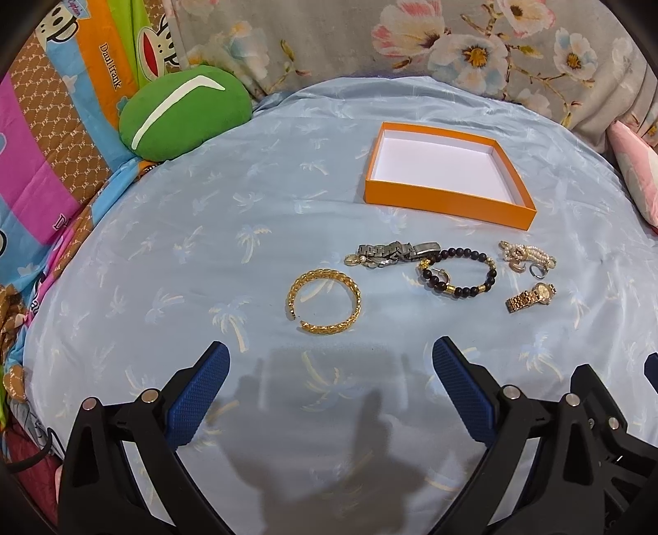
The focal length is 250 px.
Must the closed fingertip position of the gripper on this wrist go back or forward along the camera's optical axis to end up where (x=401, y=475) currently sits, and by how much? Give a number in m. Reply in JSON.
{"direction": "back", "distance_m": 0.018}

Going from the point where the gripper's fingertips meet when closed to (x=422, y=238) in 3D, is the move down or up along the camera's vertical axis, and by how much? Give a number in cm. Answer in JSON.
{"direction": "up", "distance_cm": 6.3}

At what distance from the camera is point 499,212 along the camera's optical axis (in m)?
0.23

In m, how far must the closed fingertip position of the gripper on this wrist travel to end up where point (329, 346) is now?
0.05

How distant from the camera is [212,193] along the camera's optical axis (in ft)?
1.11

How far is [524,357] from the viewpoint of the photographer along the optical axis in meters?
0.15

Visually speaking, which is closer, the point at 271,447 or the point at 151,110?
the point at 271,447

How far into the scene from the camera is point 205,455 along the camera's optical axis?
0.13m

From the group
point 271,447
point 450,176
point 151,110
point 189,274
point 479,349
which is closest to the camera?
point 271,447

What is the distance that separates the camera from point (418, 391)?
0.15 metres

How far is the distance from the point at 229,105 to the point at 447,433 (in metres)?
0.72

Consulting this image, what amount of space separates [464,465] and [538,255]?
0.22m

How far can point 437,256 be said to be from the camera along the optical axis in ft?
0.70

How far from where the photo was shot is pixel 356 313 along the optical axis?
0.629 ft

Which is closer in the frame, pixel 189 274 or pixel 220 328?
pixel 220 328

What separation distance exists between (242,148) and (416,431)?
0.51 m

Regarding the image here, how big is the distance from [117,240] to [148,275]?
0.495 ft

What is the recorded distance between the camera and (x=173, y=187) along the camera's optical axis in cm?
37.9

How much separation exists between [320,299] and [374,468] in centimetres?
13.6

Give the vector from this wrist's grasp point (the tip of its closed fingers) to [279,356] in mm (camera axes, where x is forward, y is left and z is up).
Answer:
(46, 36, -31)

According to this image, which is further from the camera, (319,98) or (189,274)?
(319,98)

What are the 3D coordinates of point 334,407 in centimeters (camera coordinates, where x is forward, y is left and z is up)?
(14.9, -0.4, -9.3)

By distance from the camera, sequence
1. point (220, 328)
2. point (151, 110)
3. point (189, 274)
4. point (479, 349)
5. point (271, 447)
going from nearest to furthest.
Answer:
point (271, 447)
point (479, 349)
point (220, 328)
point (189, 274)
point (151, 110)

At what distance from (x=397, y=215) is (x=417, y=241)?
42 mm

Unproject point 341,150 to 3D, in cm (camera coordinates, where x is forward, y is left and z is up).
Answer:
(38.1, -2.1, 19.0)

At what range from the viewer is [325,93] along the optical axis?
1.700 feet

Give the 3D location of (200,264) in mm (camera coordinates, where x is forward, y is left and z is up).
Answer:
(246, 137, 3)
